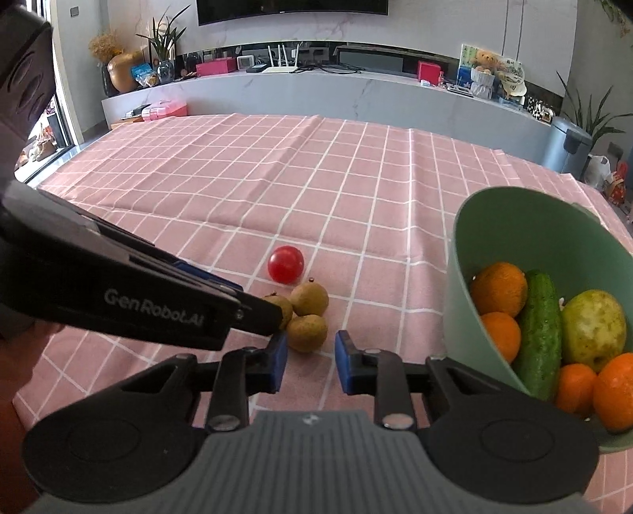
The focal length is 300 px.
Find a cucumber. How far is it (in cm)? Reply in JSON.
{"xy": [540, 332], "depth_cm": 14.3}
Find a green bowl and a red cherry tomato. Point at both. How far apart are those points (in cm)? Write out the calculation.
Green bowl: pixel (459, 277), depth ~ 12.0 cm
Red cherry tomato: pixel (286, 264), depth ~ 21.7 cm
Gap across the image ~ 8.5 cm
Depth gap = 21.7 - 12.0 = 9.7 cm
Total distance = sqrt(gap across the image**2 + depth gap**2) = sqrt(8.5**2 + 9.7**2) = 12.9 cm
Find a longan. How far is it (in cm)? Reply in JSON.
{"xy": [307, 332], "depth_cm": 17.5}
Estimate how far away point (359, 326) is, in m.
0.200
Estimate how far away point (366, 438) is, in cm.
5.2
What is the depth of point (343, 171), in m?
0.354
